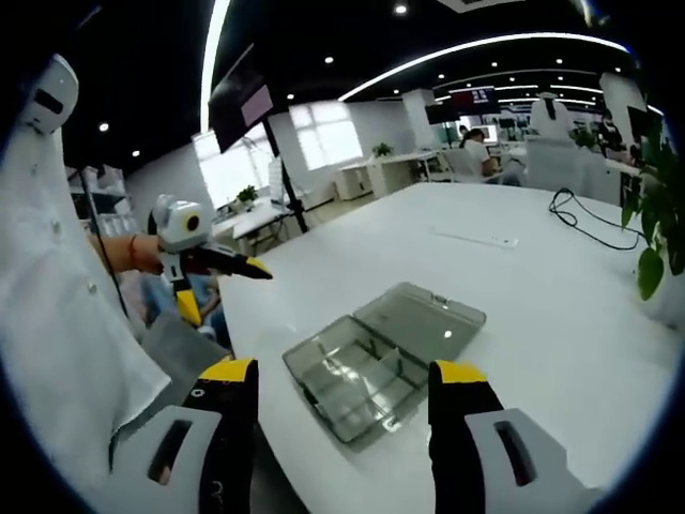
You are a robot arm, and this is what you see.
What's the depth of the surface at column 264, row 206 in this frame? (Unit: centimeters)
263.5

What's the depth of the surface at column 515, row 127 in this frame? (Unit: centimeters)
430.3

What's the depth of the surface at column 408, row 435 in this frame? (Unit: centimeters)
17.9

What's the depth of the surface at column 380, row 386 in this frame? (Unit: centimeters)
24.8

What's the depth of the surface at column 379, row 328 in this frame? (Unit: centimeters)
30.5

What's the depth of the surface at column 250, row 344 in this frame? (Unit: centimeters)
38.7

